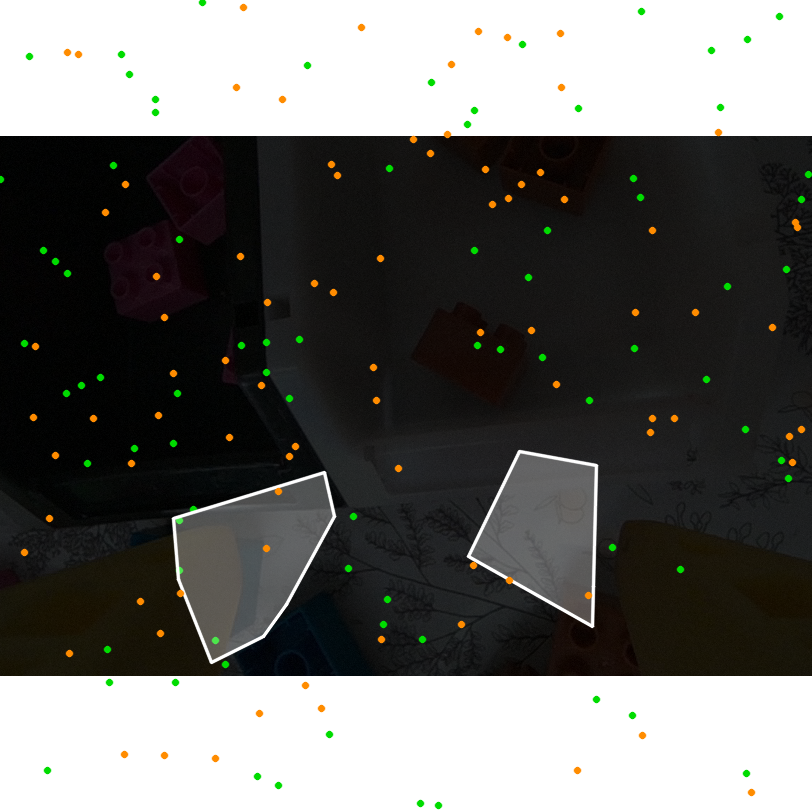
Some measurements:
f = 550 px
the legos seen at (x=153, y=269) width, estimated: 35 millimeters
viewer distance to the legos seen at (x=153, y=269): 221 millimeters
